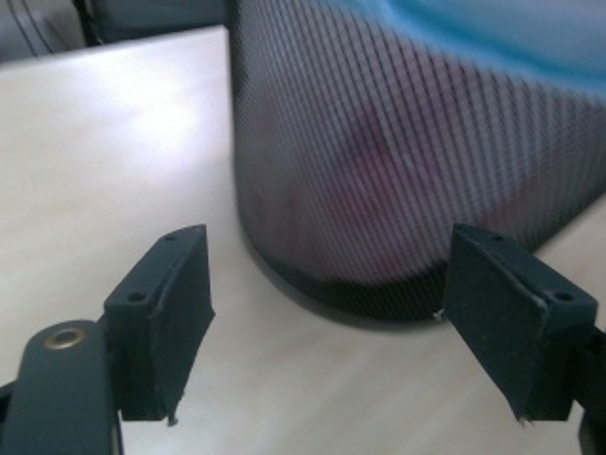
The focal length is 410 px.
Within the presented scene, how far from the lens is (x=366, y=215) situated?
18.0 centimetres

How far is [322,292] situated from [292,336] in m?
0.029

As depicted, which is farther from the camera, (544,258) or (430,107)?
(544,258)

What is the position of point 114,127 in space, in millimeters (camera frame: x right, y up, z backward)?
(-148, 78, -316)

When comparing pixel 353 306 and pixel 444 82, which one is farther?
pixel 353 306

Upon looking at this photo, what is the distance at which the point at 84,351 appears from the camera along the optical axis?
6.1 centimetres

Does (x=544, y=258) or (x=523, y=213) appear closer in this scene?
(x=523, y=213)

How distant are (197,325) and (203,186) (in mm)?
210

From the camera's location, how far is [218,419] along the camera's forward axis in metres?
0.194

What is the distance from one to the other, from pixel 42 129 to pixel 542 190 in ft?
1.074

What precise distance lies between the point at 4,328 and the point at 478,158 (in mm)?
236

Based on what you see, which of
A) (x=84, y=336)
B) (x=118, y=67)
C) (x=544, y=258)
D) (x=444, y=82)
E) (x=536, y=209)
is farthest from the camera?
(x=118, y=67)

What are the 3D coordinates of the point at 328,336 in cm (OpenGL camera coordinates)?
(1.4, -6.1, -23.1)

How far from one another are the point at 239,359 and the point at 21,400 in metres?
0.169

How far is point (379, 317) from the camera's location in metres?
0.228

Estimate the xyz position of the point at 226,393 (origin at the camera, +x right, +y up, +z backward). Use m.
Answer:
(-0.038, -0.082, -0.202)

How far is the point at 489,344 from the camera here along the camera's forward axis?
0.086 meters

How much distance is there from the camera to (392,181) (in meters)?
0.165

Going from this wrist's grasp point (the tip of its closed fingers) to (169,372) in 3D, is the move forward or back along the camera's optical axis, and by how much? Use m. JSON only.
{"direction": "back", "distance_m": 0.039}

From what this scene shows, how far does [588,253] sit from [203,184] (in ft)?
0.936

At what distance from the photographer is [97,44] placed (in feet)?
2.915

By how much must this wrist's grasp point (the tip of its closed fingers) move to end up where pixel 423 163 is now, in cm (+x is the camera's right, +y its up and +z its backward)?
(4.0, 3.2, -4.4)

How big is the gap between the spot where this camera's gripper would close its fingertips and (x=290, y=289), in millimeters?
137

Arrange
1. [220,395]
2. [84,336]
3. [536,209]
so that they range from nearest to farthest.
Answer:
[84,336] < [536,209] < [220,395]

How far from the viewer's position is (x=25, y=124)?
303 millimetres

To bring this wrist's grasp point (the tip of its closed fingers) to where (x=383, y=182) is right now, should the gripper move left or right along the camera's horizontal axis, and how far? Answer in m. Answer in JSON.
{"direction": "right", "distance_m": 0.027}

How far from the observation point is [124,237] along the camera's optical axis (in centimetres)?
25.1
